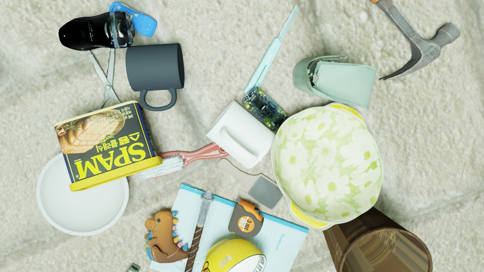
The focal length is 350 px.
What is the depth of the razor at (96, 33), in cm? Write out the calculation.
Opposite edges: (58, 34), (134, 28)
Physical size across the line of sight ≈ 11.7 cm
Size in pixels = √((134 - 58)² + (34 - 28)²) = 76 px
Depth = focal length × physical size / size in pixels = 350 × 11.7 / 76 = 53.9 cm
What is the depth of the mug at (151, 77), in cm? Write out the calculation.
Opposite edges: (155, 44), (155, 110)
Physical size across the line of sight ≈ 10.5 cm
Size in pixels = 110 - 44 = 66 px
Depth = focal length × physical size / size in pixels = 350 × 10.5 / 66 = 55.7 cm
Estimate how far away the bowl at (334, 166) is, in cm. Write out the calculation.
Opposite edges: (303, 109), (351, 220)
Physical size across the line of sight ≈ 19.9 cm
Size in pixels = √((351 - 303)² + (220 - 109)²) = 121 px
Depth = focal length × physical size / size in pixels = 350 × 19.9 / 121 = 57.6 cm
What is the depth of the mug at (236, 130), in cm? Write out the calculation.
Opposite edges: (218, 116), (265, 155)
Physical size across the line of sight ≈ 9.7 cm
Size in pixels = √((265 - 218)² + (155 - 116)²) = 61 px
Depth = focal length × physical size / size in pixels = 350 × 9.7 / 61 = 55.7 cm
